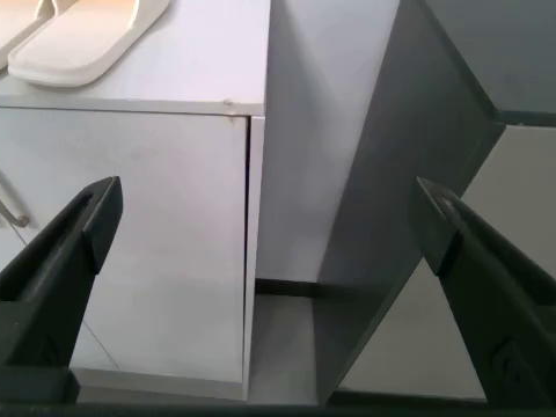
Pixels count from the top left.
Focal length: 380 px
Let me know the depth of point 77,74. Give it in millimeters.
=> Approximately 280 mm.
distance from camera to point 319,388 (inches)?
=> The depth is 34.0 in.
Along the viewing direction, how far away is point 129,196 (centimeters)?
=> 36.7 cm from the camera.
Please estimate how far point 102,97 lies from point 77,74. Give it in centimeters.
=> Somewhere around 2.6 cm.
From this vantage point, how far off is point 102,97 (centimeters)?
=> Roughly 28.6 cm.
